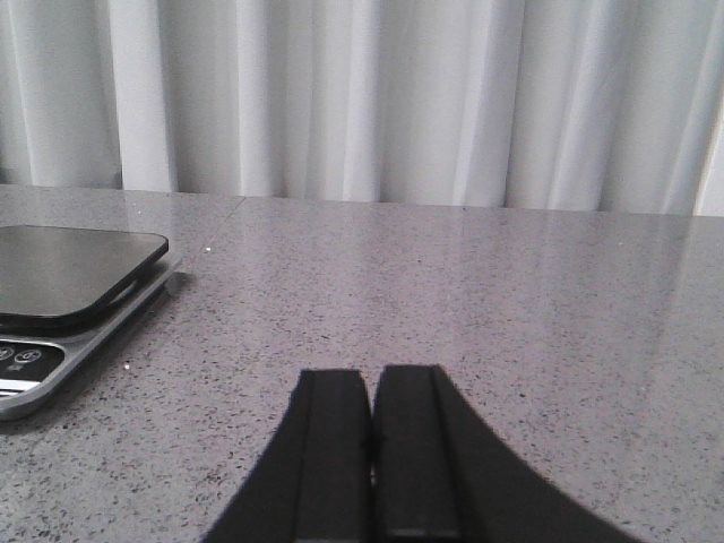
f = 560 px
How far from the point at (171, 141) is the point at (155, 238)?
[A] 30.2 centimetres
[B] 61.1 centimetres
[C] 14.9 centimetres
[A] 30.2 centimetres
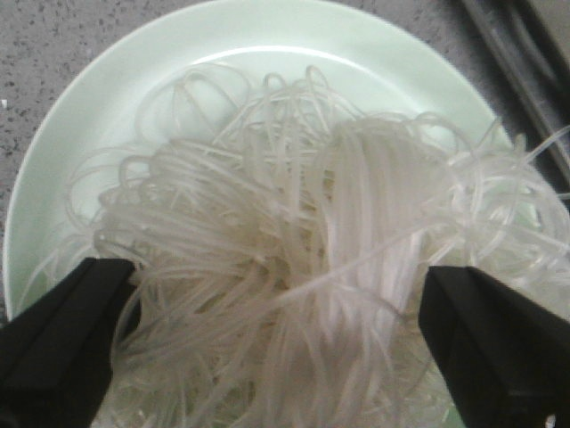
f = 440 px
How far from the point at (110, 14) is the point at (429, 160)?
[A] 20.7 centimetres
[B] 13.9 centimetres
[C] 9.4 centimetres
[B] 13.9 centimetres
